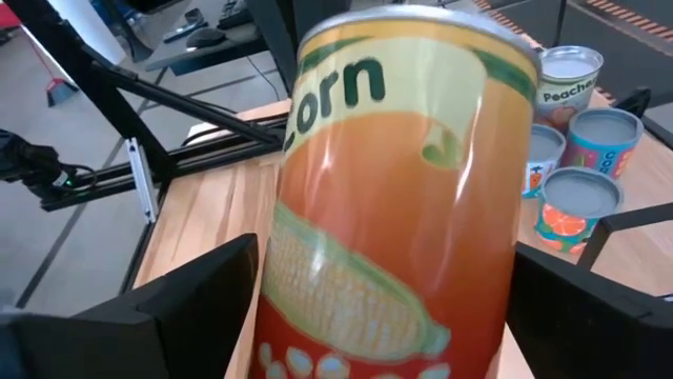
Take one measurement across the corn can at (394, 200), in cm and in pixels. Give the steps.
Real size ≈ 5.7 cm
Edge pixels: (279, 183), (517, 218)
Apparent size = √((517 - 279)² + (218 - 183)²) = 241 px
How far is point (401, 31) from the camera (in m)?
0.07
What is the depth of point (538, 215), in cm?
34.7
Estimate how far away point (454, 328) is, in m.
0.07
